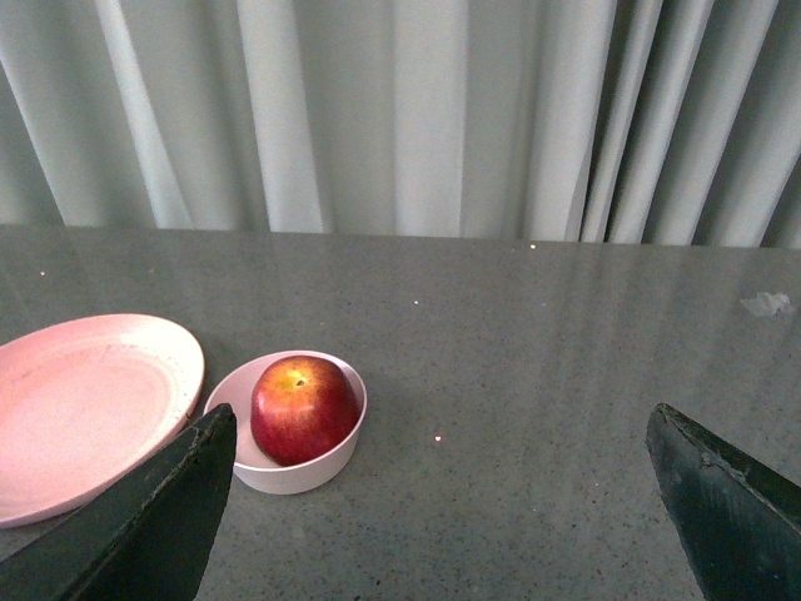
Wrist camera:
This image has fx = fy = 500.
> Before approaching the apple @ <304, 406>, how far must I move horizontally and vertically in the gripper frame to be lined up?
Left by 7.4 centimeters and down by 16.0 centimeters.
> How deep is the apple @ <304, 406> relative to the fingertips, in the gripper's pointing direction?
18.5 centimeters.
